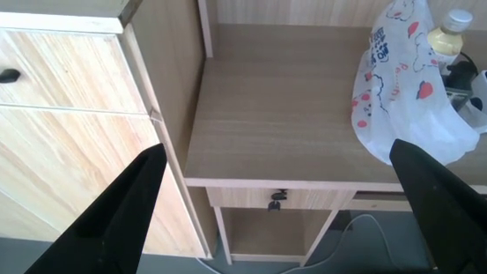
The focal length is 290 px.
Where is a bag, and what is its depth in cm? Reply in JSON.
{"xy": [403, 110], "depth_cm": 46.3}
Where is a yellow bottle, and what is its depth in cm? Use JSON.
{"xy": [445, 36], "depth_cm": 48.8}
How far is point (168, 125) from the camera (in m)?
0.49
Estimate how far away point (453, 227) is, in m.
0.09
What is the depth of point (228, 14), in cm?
73.3
